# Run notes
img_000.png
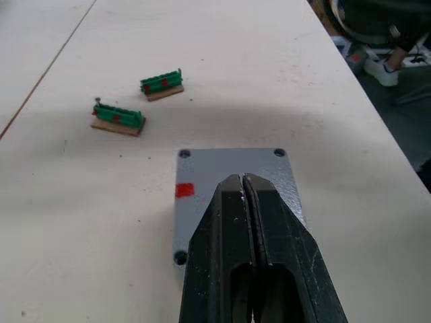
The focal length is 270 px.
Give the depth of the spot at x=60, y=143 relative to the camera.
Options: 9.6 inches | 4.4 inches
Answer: 9.6 inches
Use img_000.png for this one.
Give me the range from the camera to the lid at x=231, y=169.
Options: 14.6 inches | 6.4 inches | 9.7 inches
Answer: 6.4 inches
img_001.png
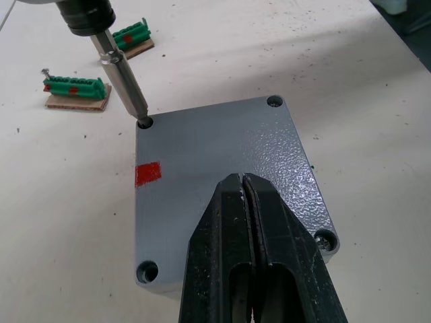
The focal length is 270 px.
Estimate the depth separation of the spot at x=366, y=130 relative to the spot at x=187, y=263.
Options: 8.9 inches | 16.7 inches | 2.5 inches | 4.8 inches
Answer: 4.8 inches
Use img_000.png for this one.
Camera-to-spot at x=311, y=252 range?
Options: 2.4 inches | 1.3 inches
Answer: 2.4 inches
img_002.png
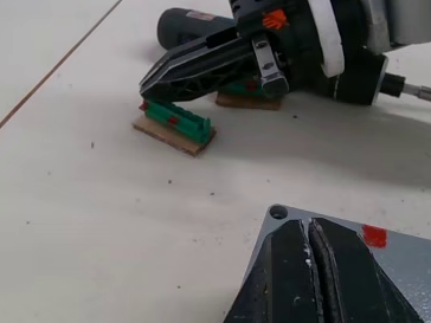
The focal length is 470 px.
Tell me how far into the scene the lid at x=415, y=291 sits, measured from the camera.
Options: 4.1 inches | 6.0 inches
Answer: 6.0 inches
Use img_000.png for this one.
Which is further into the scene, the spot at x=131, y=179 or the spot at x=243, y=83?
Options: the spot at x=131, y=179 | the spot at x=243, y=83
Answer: the spot at x=243, y=83
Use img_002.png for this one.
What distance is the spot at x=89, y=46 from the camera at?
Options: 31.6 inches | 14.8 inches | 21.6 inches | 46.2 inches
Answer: 14.8 inches
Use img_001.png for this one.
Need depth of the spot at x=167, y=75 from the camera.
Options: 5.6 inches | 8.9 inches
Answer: 8.9 inches
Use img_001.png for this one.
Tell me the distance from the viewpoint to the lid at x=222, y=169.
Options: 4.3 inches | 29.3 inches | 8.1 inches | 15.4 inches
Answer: 4.3 inches
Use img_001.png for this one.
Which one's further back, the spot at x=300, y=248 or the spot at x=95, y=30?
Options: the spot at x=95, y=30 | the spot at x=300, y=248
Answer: the spot at x=95, y=30
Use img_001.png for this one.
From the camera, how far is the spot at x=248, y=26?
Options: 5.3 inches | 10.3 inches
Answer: 10.3 inches
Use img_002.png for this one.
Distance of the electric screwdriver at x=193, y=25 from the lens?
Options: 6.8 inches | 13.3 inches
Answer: 13.3 inches
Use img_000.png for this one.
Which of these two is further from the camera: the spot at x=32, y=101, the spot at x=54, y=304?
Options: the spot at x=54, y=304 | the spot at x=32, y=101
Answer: the spot at x=32, y=101
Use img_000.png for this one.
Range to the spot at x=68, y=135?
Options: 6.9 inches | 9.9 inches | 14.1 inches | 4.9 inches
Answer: 9.9 inches
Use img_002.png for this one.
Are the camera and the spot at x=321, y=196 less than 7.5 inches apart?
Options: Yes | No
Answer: No
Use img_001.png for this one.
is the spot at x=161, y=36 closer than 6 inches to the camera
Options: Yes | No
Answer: No
